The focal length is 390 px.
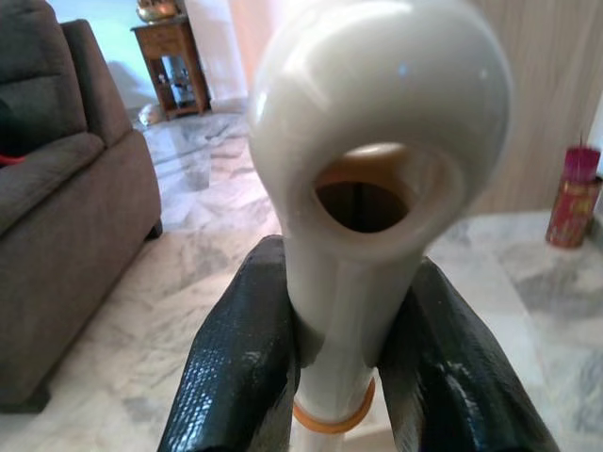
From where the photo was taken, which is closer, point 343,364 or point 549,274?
point 343,364

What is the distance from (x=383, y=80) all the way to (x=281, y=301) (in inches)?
1.57

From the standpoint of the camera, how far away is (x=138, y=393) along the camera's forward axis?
1.01 meters

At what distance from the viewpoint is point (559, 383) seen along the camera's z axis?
2.871ft

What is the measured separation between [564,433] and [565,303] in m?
0.35

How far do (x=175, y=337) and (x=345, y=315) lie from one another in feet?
3.93

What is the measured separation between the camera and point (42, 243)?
3.120 ft

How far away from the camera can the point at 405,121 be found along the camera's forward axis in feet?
0.19

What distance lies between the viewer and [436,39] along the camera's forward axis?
0.188 ft

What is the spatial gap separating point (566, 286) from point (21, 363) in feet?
4.65

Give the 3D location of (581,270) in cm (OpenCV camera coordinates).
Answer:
(81.1, 13.8, 111.3)

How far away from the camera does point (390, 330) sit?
0.07 m

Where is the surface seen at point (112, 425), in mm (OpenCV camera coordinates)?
(-474, 501, 948)

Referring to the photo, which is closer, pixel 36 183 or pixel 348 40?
pixel 348 40

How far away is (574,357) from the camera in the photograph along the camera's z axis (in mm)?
912

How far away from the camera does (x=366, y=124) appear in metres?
0.06

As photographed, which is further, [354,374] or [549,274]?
[549,274]
